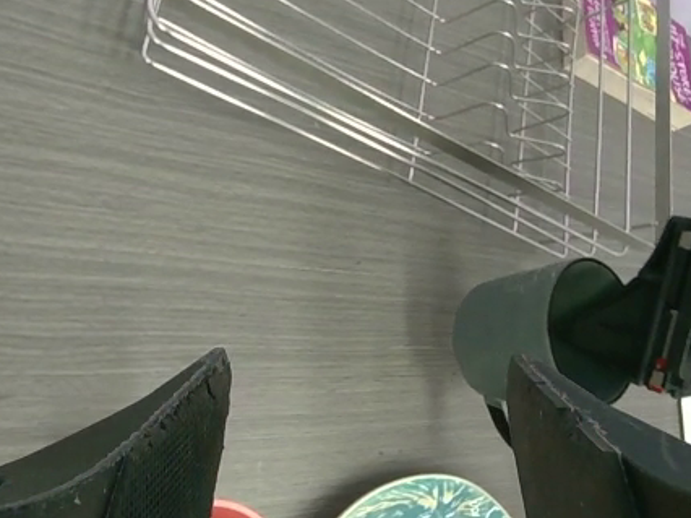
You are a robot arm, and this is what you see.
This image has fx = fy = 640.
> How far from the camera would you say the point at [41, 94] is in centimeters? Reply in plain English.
Its depth is about 36.2cm.
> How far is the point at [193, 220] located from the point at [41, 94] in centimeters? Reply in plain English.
~10.4cm
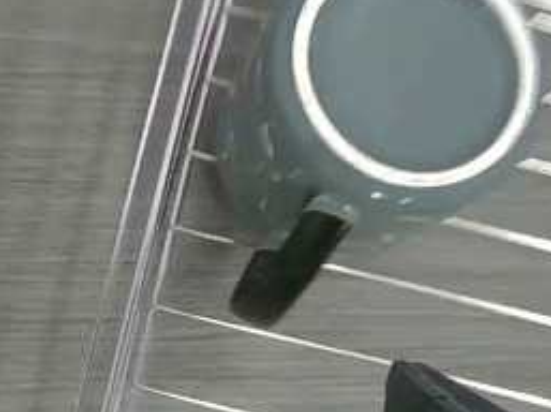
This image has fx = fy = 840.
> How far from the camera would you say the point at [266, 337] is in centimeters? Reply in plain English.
Its depth is about 33.4cm.
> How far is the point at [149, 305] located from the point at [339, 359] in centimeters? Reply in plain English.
~7.9cm
